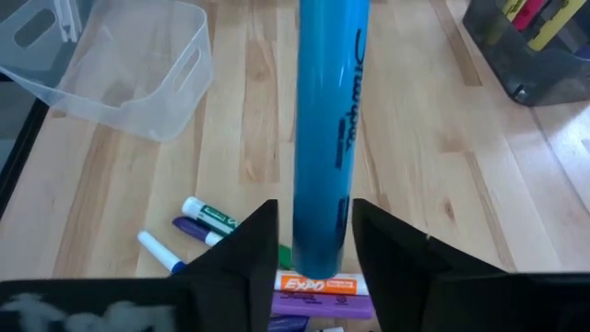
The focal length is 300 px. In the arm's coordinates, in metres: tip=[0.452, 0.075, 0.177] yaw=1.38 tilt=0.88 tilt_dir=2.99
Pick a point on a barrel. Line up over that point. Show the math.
Barrel: pixel (328, 138)
Going straight down, the gripper lands at: (321, 214)
Offset right in the picture ≈ 0.000 m
Offset up in the picture ≈ 0.006 m
Picture right, in the arm's axes = (cos(yaw), sin(yaw)) = (cos(1.38), sin(1.38)) = (0.190, 0.982)
Picture up, in the arm's axes = (-sin(yaw), cos(yaw)) = (-0.982, 0.190)
Move = offset right × picture right + offset up × picture up = 0.000 × (0.190, 0.982) + 0.006 × (-0.982, 0.190) = (-0.006, 0.001) m
Goal = tip + move = (0.452, 0.075) + (-0.006, 0.001) = (0.446, 0.076) m
Length of the move = √((-0.006)² + 0.001²) = 0.006 m
Lined up already (within 0.02 m)? 0.006 < 0.02, so yes
